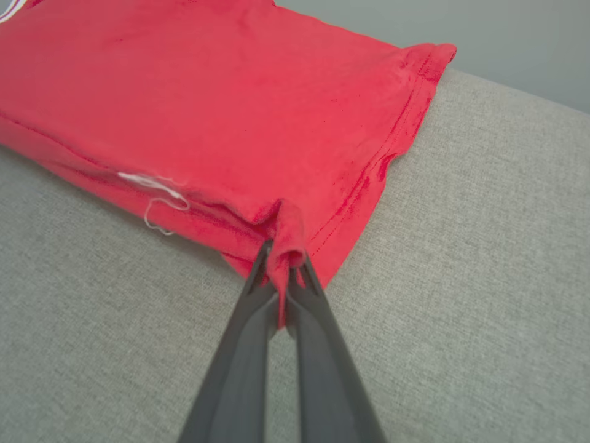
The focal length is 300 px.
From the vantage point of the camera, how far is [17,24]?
0.254 meters

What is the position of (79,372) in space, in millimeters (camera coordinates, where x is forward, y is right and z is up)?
(142, -109, -77)

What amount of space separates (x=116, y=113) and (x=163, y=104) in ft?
0.107

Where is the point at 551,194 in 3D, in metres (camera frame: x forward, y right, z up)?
(0.207, 0.168, 0.018)

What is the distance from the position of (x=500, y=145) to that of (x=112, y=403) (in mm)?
290

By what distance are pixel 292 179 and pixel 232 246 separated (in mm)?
58

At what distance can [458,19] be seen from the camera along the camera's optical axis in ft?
1.289

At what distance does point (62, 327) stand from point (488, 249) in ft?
0.794

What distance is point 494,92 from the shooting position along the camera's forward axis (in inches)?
10.44

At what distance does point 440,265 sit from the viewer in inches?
6.92

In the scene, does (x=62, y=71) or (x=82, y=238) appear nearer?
(x=82, y=238)

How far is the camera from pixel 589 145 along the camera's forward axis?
0.238 meters

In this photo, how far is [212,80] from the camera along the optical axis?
8.99 inches

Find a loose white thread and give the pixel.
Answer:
(174, 194)

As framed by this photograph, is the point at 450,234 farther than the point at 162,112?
No

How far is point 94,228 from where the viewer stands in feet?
0.569

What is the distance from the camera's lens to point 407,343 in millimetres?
155

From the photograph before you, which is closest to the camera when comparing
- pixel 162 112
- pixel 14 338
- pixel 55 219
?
pixel 14 338
